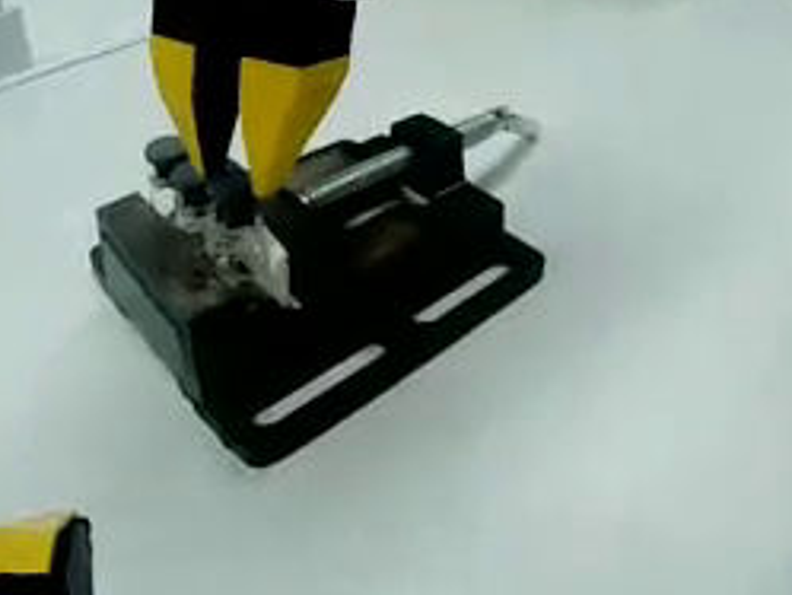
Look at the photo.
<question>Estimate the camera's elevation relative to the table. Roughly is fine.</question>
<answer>18 centimetres</answer>
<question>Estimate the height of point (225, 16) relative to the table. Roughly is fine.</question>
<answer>12 centimetres</answer>
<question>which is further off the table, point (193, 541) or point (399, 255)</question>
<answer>point (399, 255)</answer>
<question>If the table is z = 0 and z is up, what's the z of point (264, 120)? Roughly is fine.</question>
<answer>10 centimetres</answer>
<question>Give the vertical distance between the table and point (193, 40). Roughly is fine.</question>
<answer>12 centimetres</answer>
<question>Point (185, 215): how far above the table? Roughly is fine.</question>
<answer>5 centimetres</answer>
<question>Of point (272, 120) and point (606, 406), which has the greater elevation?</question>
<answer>point (272, 120)</answer>
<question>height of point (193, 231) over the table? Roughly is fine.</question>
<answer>5 centimetres</answer>
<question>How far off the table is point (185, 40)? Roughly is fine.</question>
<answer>12 centimetres</answer>
